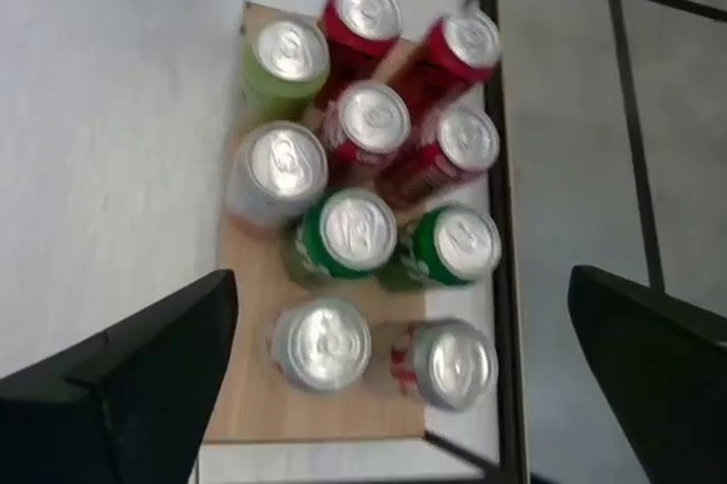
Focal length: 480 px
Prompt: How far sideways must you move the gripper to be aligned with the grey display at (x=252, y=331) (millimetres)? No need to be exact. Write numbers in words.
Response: not in view

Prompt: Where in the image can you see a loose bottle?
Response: not visible

Prompt: How far off is the can tops at (x=361, y=232) from the hand's fingertips (millimetres)? No need to be exact. Write numbers in words.
Response: two hundred thirty-one millimetres

